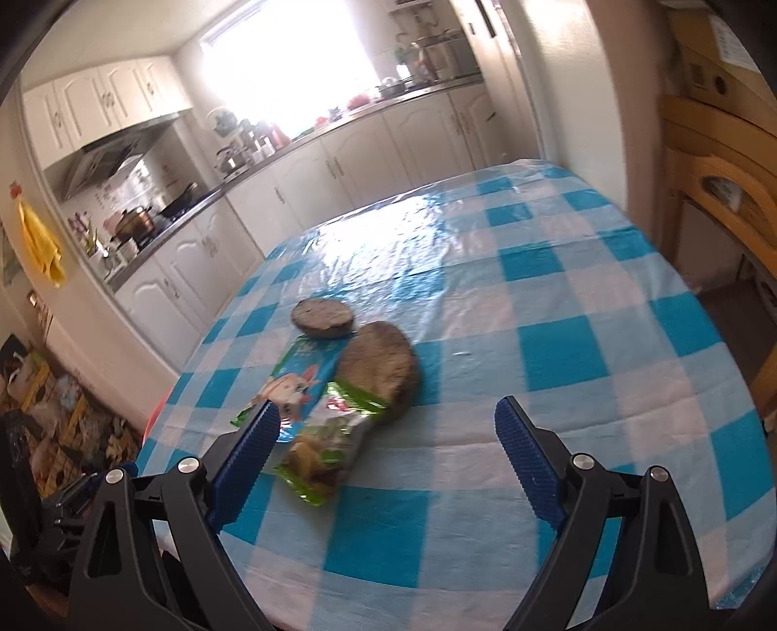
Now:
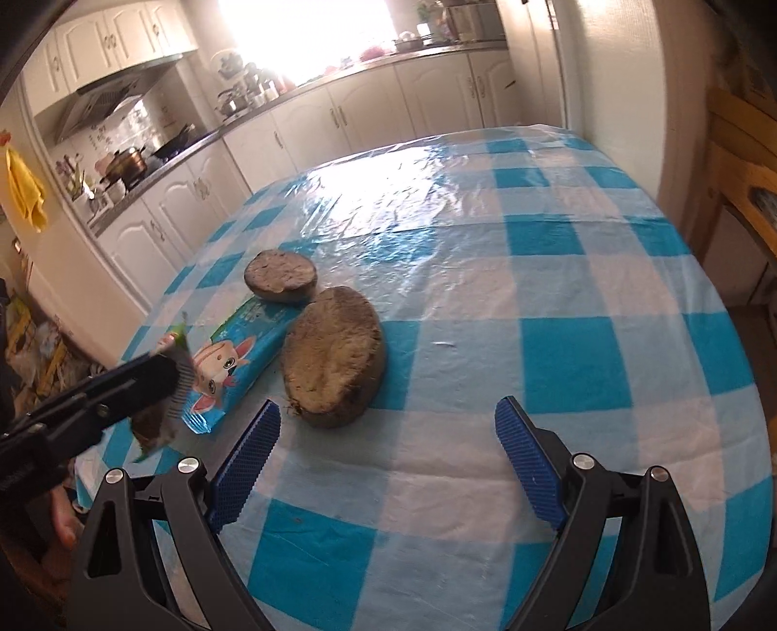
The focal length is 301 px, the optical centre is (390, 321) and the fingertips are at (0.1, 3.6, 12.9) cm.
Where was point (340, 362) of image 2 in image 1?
[387, 374]
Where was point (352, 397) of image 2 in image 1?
[400, 398]
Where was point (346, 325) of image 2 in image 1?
[387, 349]
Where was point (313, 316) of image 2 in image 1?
[358, 346]
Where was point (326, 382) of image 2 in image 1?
[378, 390]
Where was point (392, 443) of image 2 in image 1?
[433, 427]
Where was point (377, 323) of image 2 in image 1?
[410, 345]
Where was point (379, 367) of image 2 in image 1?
[417, 375]
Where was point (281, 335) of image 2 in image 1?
[337, 361]
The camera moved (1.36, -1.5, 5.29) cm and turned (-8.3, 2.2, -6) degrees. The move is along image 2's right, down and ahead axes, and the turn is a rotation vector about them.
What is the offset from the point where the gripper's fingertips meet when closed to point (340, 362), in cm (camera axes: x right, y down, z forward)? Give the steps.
Match in image 1: (387, 374)
Lens distortion: small
Corrected for the turn = (387, 374) rotated by (8.3, -2.2, 6) degrees = (372, 329)
Disparity in y = 329 - 362 = -33 px
Pixels from centre = 329 - 321 = 8 px
Depth = (focal length · move down - pixels from centre · move ahead) / disparity = (301 · (-1.5) - 8 · 5.29) / (-33) = (-451.5 - 42.32) / (-33) = -493.82 / (-33) = 15.0 cm
Right of the camera = (x - centre x) · depth / focal length = (340 - 390) · 15.0 / 301 = -2.5 cm
Down from the camera = (y - centre y) · depth / focal length = (362 - 321) · 15.0 / 301 = 2.0 cm
Offset = (right, down, depth) - fingertips = (-2.5, 2.0, 15.0) - (0.1, 3.6, 12.9) = (-2.6, -1.6, 2.1) cm
Is that point where the fingertips would close? no
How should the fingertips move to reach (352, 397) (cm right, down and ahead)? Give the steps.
Match in image 1: (400, 398)
Lens distortion: small
Corrected for the turn = (400, 398) rotated by (8.3, -2.2, 6) degrees = (383, 353)
Disparity in y = 353 - 397 = -44 px
Pixels from centre = 353 - 321 = 32 px
Depth = (focal length · move down - pixels from centre · move ahead) / disparity = (301 · (-1.5) - 32 · 5.29) / (-44) = (-451.5 - 169.28) / (-44) = -620.78 / (-44) = 14.1 cm
Right of the camera ≈ -1.9 cm
Down from the camera ≈ 3.7 cm
Offset = (right, down, depth) - fingertips = (-1.9, 3.7, 14.1) - (0.1, 3.6, 12.9) = (-2.0, 0.1, 1.2) cm
Is that point where the fingertips would close? maybe
